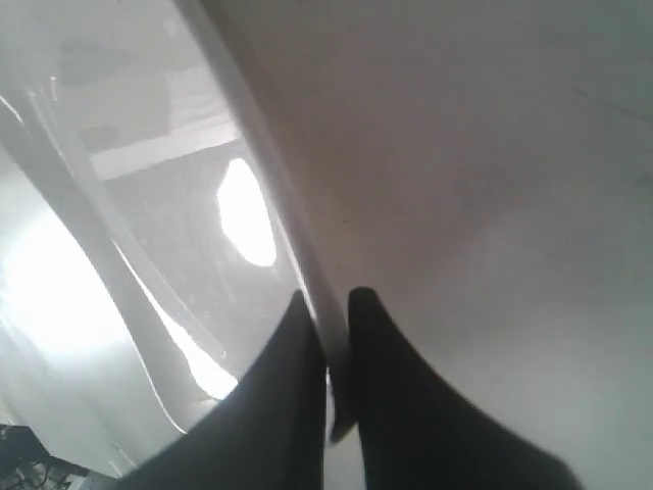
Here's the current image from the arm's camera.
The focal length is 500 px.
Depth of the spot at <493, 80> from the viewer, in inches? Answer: The depth is 5.2 inches.
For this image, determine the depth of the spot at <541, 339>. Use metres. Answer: I'd estimate 0.156 metres.
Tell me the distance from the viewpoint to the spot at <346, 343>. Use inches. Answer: 4.1 inches from the camera.
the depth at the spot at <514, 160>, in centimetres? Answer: The depth is 13.9 centimetres.
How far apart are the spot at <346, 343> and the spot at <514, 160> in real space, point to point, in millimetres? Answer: Around 72 millimetres, point to point.
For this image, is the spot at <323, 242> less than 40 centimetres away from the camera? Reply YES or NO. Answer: YES
